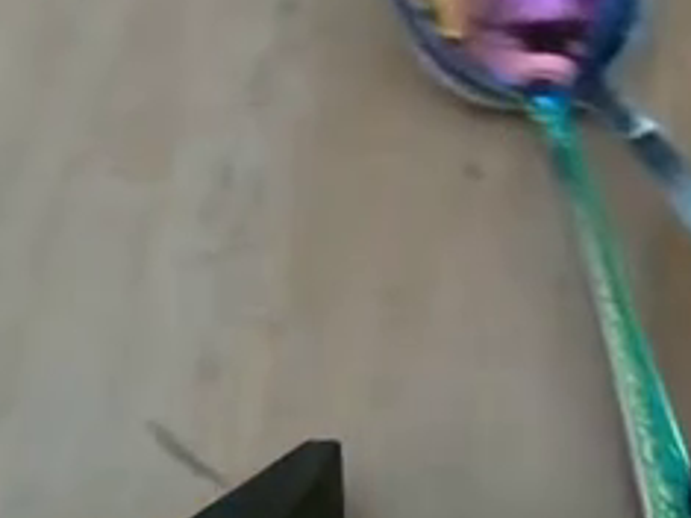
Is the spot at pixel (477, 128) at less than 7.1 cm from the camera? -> nope
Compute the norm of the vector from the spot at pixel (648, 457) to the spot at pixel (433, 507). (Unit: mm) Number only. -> 24
